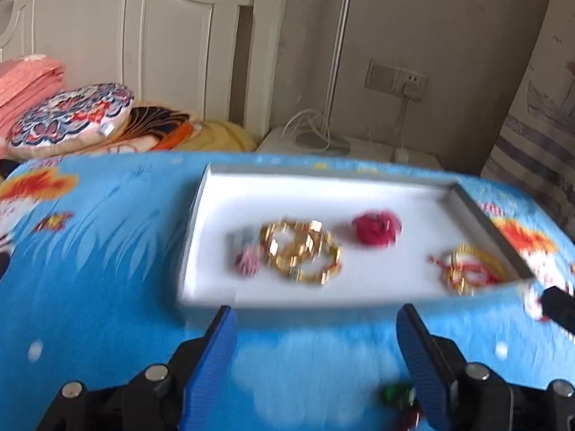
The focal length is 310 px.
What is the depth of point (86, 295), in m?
0.18
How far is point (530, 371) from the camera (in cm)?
18.7
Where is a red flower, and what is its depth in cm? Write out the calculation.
Position in the image: (376, 228)
Opposite edges: (375, 211), (378, 246)
Size in pixels = sqrt((378 - 375)**2 + (246 - 211)**2) = 35 px
Real size ~ 3.2 cm
Distance from the camera = focal length * real size / size in pixels = 310 * 3.2 / 35 = 28.3 cm
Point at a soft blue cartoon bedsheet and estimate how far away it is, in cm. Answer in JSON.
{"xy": [55, 290], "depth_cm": 17.1}
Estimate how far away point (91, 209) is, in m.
0.24
